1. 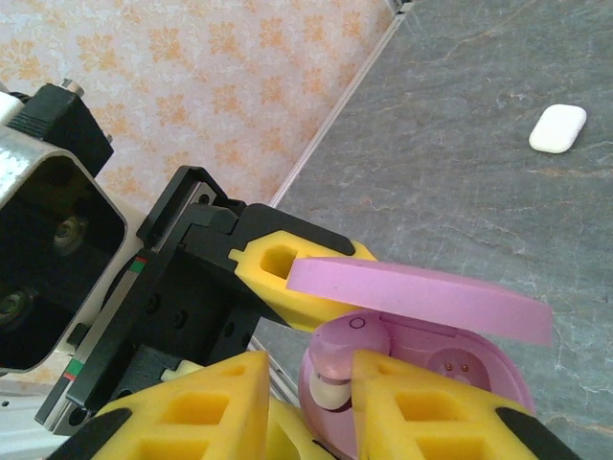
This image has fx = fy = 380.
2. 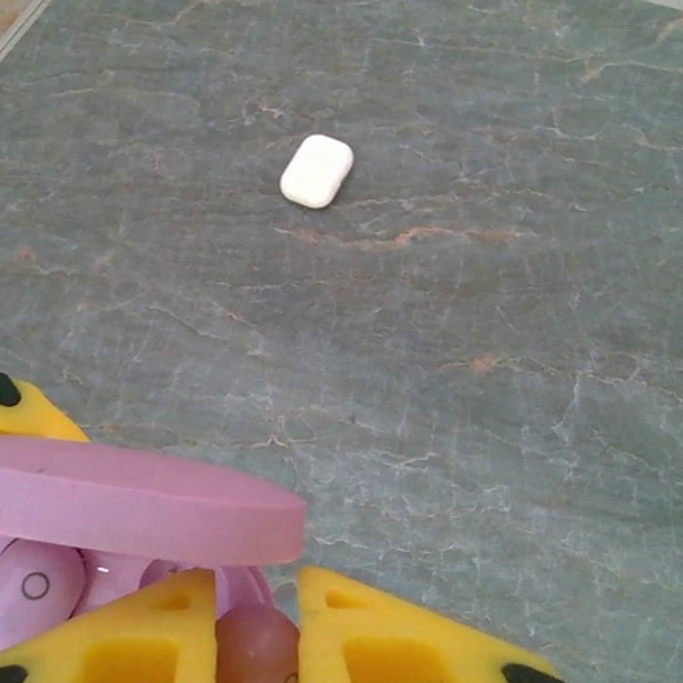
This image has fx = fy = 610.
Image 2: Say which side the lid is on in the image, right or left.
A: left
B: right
A
